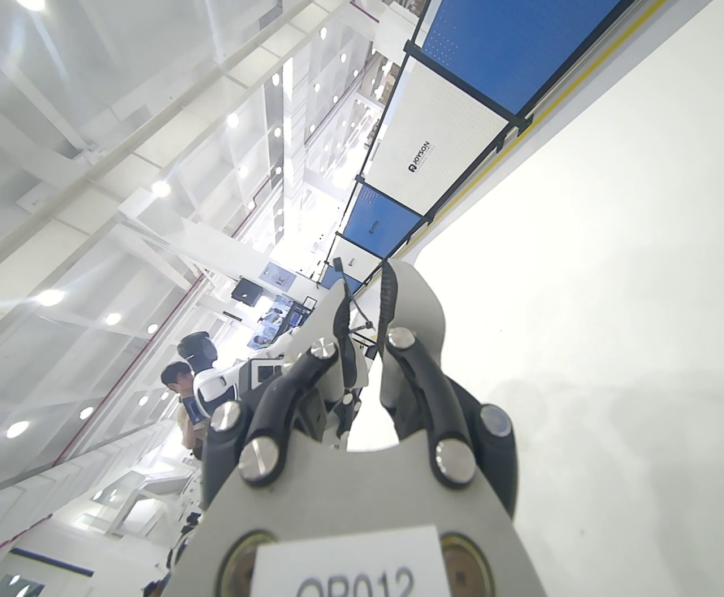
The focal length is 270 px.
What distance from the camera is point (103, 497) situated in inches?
196.39

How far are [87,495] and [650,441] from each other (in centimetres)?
852.5

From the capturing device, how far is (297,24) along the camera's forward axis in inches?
232.92

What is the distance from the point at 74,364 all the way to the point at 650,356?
7.588 metres

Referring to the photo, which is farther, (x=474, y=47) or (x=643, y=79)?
(x=474, y=47)

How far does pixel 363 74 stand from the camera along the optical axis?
7.266 meters

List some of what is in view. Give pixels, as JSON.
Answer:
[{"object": "black zip tie", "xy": [337, 264]}]

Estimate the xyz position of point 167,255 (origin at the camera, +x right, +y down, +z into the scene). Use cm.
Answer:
(-454.0, -67.7, 576.7)

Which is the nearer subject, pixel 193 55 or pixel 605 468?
pixel 605 468

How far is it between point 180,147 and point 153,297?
3.529 meters

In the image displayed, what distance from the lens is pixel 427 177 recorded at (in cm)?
265.0

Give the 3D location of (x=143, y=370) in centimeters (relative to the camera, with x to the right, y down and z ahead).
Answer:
(-509.5, 196.4, 574.9)

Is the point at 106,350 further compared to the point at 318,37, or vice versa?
the point at 318,37

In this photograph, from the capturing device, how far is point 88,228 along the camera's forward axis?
389.9cm

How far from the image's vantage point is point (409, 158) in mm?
2547

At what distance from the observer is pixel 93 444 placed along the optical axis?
531.9cm

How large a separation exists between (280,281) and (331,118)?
5089 millimetres

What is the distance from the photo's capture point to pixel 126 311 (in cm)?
547.2
